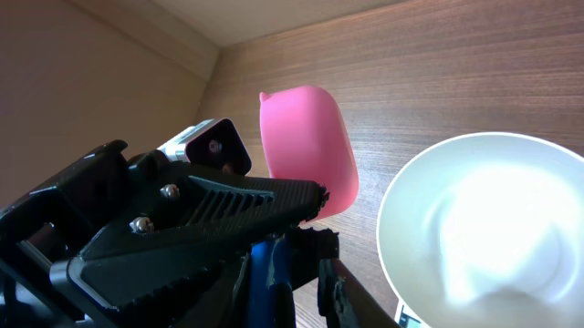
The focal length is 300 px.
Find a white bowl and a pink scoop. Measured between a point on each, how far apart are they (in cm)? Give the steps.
White bowl: pixel (481, 227), depth ≈ 28.3 cm
Pink scoop: pixel (305, 139), depth ≈ 13.2 cm
Gap across the image ≈ 19.3 cm
Depth gap = 28.3 - 13.2 = 15.1 cm
Distance = √(gap across the image² + depth gap²) = √(19.3² + 15.1²) = 24.5 cm
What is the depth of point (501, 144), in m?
0.239
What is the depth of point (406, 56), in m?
0.437
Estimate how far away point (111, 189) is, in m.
0.126
